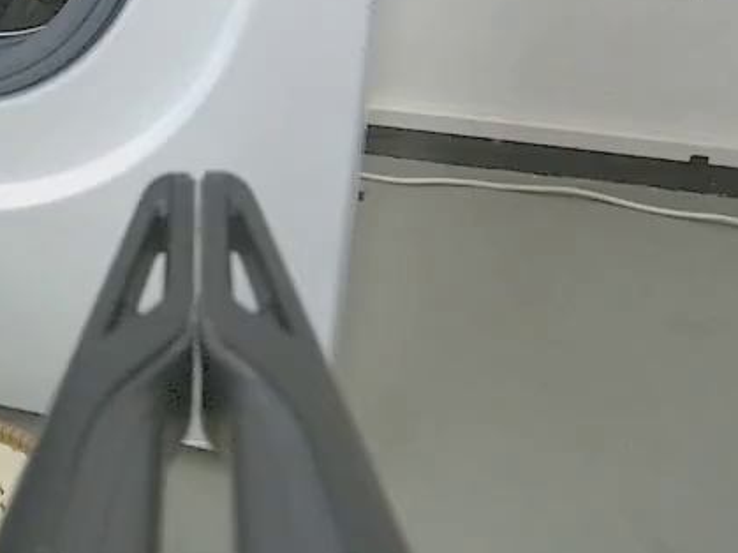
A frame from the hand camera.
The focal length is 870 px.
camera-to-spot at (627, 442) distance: 83.3 centimeters
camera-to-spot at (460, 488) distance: 76.6 centimeters
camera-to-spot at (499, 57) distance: 106.4 centimeters
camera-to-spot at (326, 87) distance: 50.1 centimeters
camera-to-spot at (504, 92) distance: 109.2 centimeters
